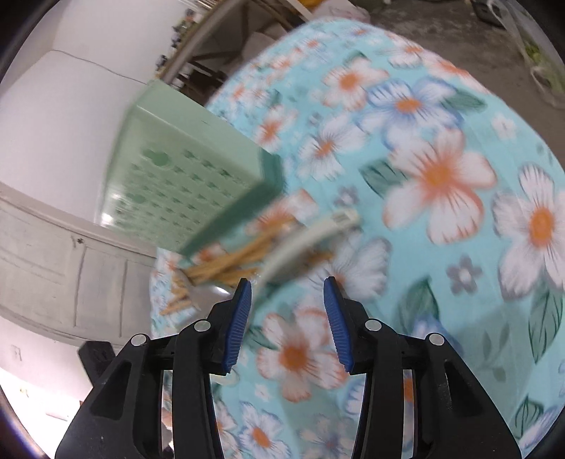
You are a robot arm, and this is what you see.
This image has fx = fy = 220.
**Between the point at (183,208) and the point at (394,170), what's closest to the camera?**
the point at (394,170)

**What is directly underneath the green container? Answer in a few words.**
A floral tablecloth

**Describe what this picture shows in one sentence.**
A black gripper reaches toward a pale, long-handled utensil and some tan, stick-like items lying beside a green container on a blue floral tablecloth.

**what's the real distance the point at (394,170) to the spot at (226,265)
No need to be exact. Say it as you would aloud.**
seven inches

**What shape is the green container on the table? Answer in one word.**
Rectangular

